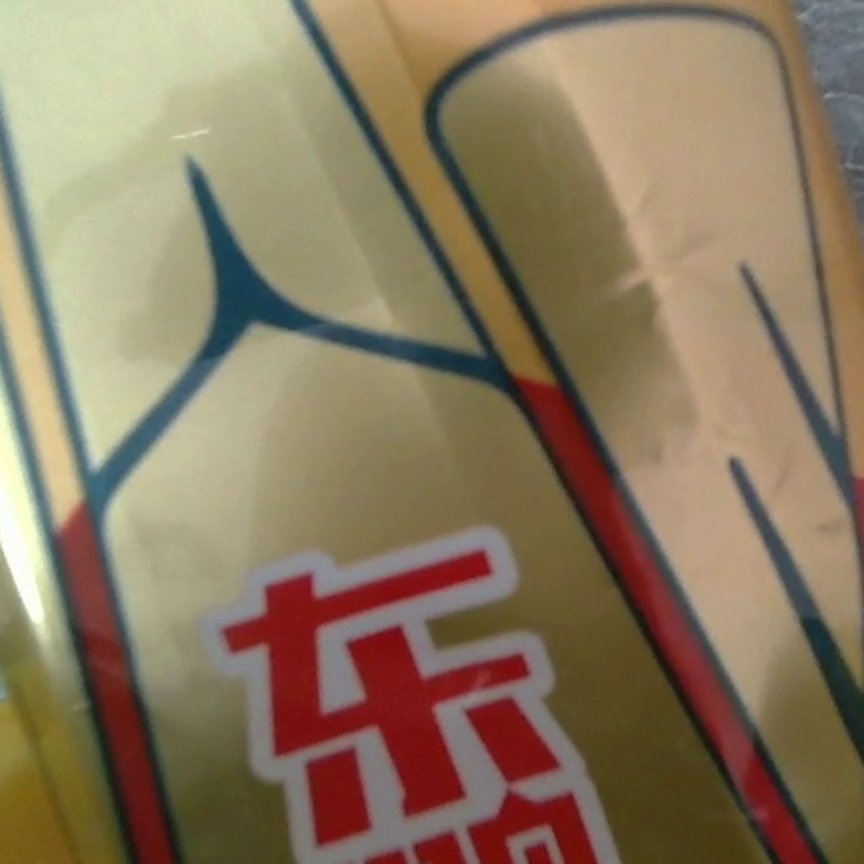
what's the in-plane offset to the amber bottle at (502, 446) from the tool tip's line
[centimeters] A rough figure will do. Number only. Count right and down as positive.
=> (+0, -5)
